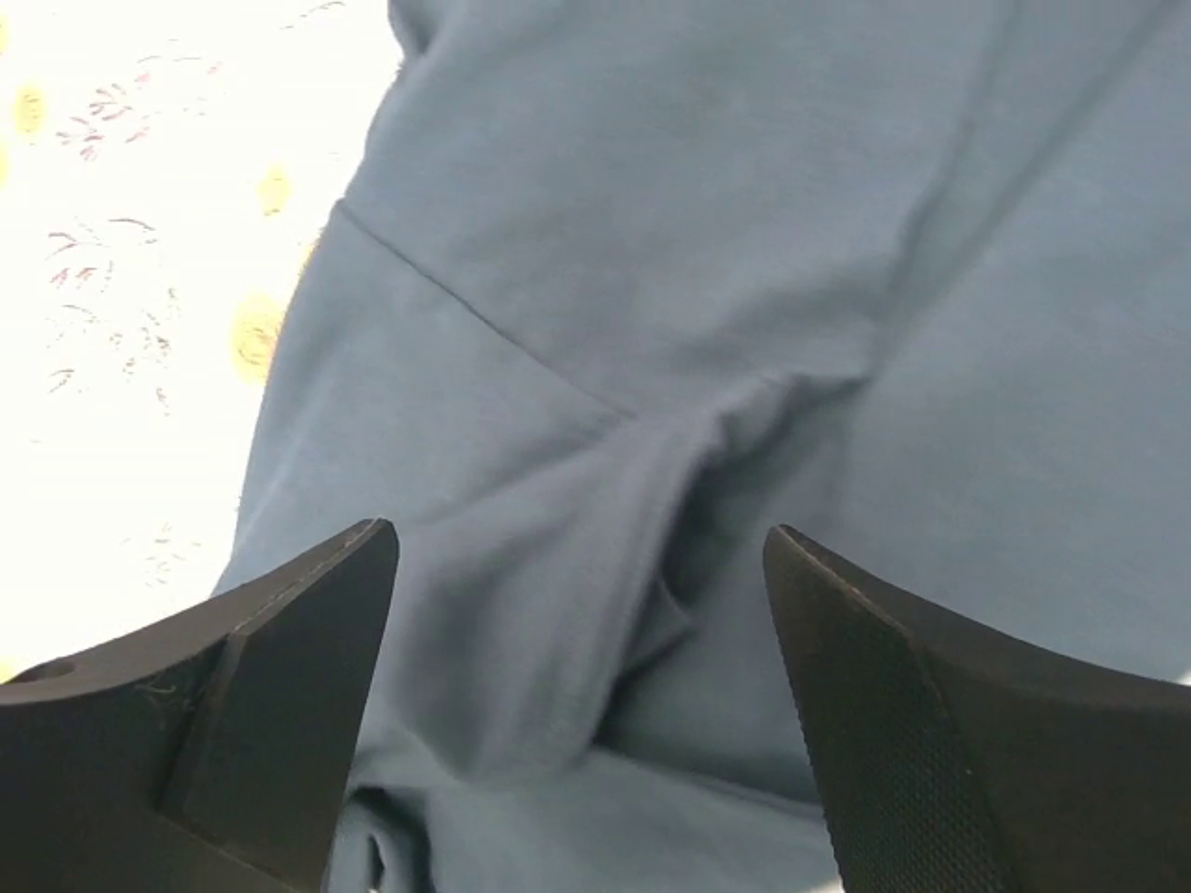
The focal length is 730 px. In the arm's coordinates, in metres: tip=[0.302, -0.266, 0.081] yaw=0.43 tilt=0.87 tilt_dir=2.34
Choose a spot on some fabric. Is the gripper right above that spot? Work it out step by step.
Fabric: at (676, 278)
Going straight down, the gripper lands at: (598, 530)
Gap right in the picture ≈ 0.004 m
Gap up in the picture ≈ 0.063 m
Picture right, in the arm's axes = (cos(yaw), sin(yaw)) = (cos(0.43), sin(0.43)) = (0.909, 0.417)
Picture up, in the arm's axes = (-sin(yaw), cos(yaw)) = (-0.417, 0.909)
Move = gap right · picture right + gap up · picture up = 0.004 · (0.909, 0.417) + 0.063 · (-0.417, 0.909) = (-0.023, 0.059) m
New position = tip + move = (0.302, -0.266) + (-0.023, 0.059) = (0.279, -0.207) m
Distance to move = √((-0.023)² + 0.059²) = 0.063 m
Lined up (within 0.02 m)? 0.063 ≥ 0.02, so no
